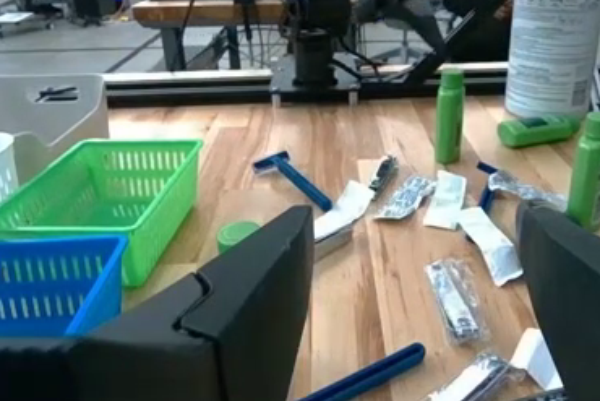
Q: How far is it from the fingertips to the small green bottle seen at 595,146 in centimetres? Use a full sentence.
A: The distance from the fingertips to the small green bottle seen at 595,146 is 33.1 cm.
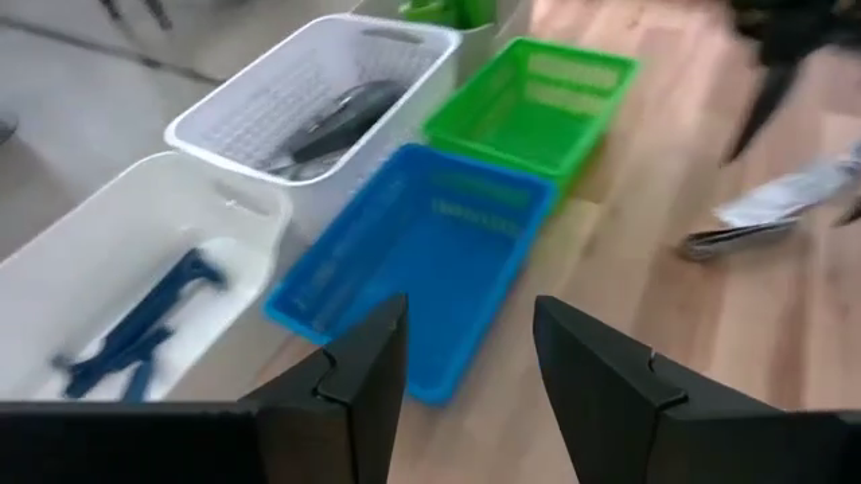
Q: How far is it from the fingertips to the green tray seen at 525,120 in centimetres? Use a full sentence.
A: The distance from the fingertips to the green tray seen at 525,120 is 32.2 cm.
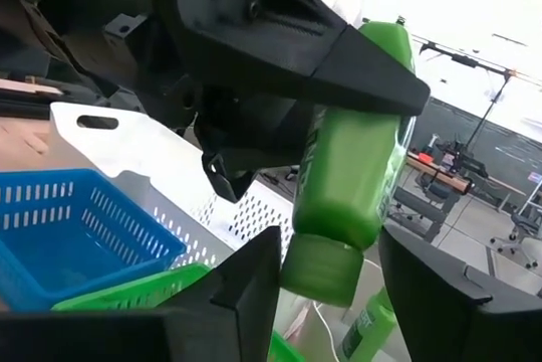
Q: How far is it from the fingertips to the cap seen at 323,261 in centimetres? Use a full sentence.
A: The distance from the fingertips to the cap seen at 323,261 is 1.6 cm.
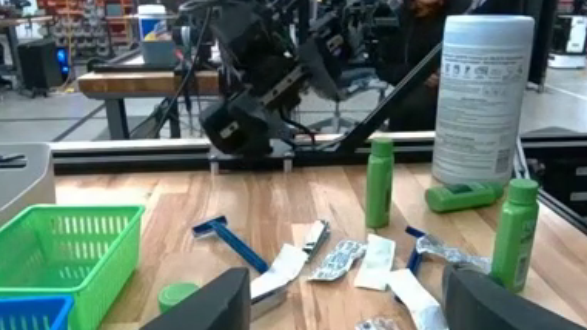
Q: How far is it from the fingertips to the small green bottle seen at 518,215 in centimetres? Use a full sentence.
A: The distance from the fingertips to the small green bottle seen at 518,215 is 33.1 cm.
